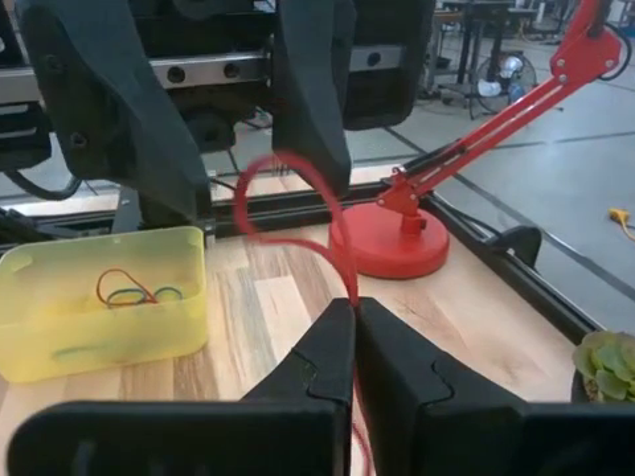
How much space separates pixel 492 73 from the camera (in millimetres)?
4454

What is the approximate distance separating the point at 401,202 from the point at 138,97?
0.42 meters

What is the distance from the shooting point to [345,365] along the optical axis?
7.0 cm

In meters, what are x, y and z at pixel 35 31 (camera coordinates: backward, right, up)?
(-0.115, -0.076, 0.056)

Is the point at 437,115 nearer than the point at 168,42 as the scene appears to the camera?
No

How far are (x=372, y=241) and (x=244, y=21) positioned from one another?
371mm

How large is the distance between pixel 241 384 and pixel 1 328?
0.603ft

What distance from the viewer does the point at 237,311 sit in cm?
43.5

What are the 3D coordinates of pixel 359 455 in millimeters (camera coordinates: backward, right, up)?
(-302, 29, -154)

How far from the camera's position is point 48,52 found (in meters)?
0.12

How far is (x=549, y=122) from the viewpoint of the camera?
4.02m

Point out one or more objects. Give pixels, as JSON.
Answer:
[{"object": "yellow bin", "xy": [86, 311]}, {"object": "red rubber band", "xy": [285, 179]}]

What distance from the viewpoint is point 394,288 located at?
471 millimetres

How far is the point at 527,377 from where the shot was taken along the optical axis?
0.36 meters

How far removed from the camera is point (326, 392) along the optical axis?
0.201 ft

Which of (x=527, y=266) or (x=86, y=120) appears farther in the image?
(x=527, y=266)

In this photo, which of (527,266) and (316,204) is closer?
(527,266)

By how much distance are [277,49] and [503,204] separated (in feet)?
8.90
